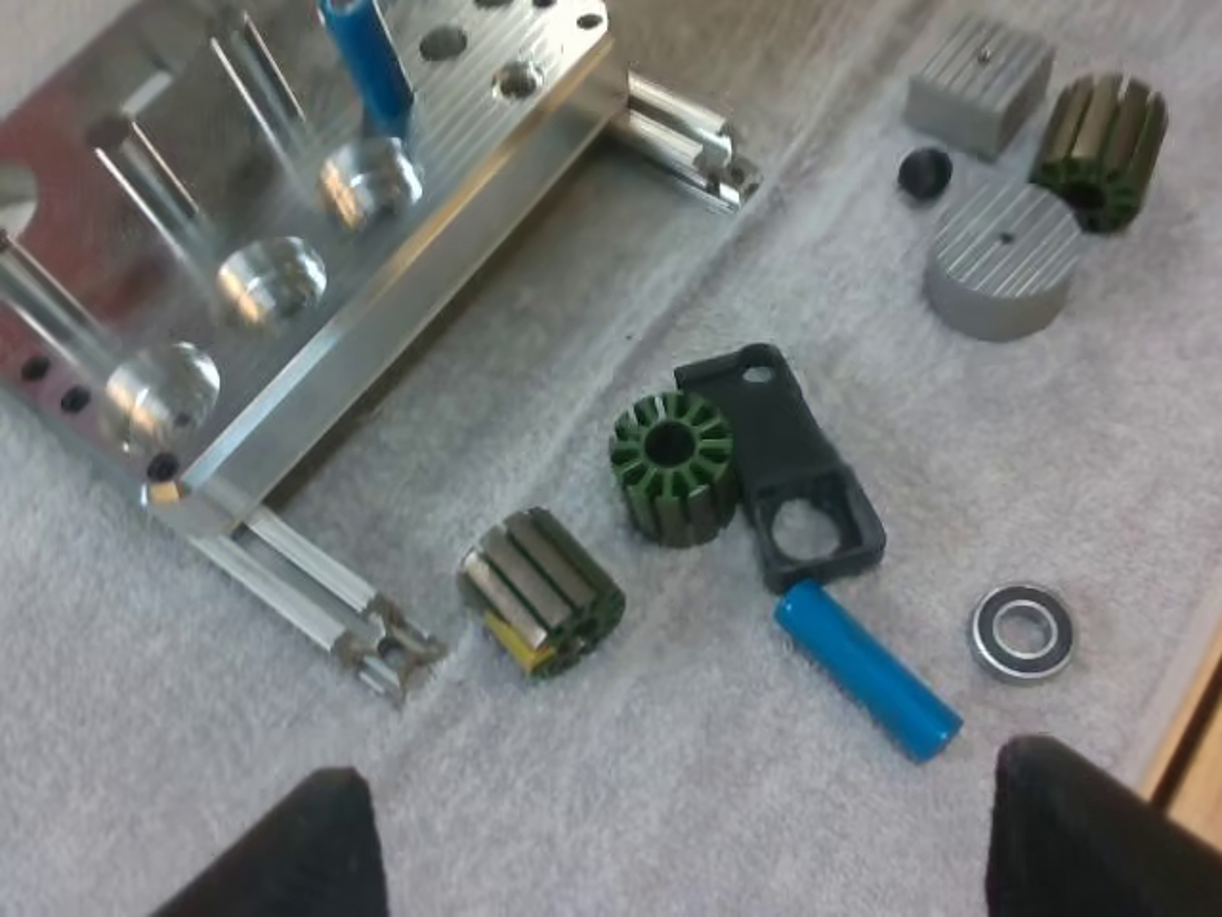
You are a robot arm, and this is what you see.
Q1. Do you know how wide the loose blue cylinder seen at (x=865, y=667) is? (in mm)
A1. 18 mm

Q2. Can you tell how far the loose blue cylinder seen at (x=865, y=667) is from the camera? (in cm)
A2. 35.9 cm

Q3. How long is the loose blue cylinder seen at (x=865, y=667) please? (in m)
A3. 0.066 m

